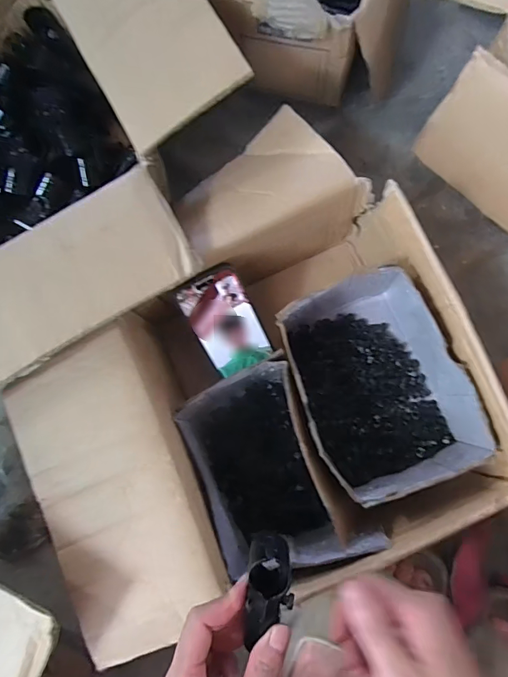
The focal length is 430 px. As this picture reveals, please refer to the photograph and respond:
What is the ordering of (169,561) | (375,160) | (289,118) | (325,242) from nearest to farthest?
(169,561), (289,118), (325,242), (375,160)

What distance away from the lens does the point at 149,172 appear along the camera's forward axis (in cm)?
43.5

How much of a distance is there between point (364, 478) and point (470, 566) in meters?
0.135

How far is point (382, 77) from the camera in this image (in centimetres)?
54.8

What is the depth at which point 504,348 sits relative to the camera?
0.529 meters

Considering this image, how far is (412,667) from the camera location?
0.883 feet

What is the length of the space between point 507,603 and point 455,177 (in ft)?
1.599

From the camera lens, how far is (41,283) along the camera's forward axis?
40.4cm

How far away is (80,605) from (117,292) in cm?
29.2

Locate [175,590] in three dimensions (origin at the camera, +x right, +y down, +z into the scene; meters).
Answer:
(-0.069, 0.221, 0.382)

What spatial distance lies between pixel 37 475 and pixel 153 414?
0.409 ft

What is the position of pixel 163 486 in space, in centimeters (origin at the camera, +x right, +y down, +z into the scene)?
(-8.1, 13.2, 38.8)

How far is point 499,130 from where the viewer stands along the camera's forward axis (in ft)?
1.541

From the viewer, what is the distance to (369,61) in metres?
0.513

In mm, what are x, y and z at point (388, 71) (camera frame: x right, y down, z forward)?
(171, -340, 553)

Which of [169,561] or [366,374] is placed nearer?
[169,561]

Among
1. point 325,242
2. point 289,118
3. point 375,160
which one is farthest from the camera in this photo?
point 375,160

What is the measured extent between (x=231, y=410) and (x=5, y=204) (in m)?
0.354

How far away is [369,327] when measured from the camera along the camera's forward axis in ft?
1.706

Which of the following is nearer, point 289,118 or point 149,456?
point 149,456

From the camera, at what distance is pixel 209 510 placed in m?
0.405

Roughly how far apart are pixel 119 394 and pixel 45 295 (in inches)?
4.46

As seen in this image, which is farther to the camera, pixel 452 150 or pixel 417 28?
pixel 417 28
